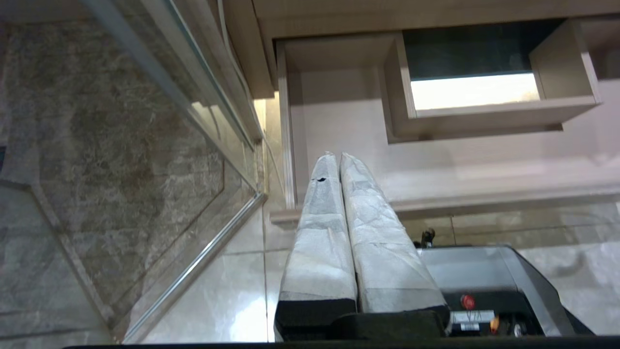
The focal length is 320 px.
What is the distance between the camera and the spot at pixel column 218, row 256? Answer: approx. 84 centimetres
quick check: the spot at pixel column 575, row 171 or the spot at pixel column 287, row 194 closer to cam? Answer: the spot at pixel column 287, row 194
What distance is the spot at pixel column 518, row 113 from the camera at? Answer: approx. 63 centimetres
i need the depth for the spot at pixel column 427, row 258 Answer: approx. 65 centimetres
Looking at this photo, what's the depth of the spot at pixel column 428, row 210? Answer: approx. 49 centimetres
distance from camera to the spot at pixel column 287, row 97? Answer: approx. 61 centimetres
